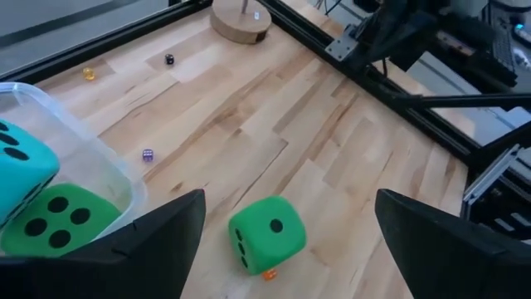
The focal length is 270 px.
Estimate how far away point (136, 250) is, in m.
0.061
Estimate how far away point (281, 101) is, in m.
0.553
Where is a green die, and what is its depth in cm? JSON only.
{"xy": [265, 234], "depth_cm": 32.3}
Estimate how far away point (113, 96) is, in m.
0.442
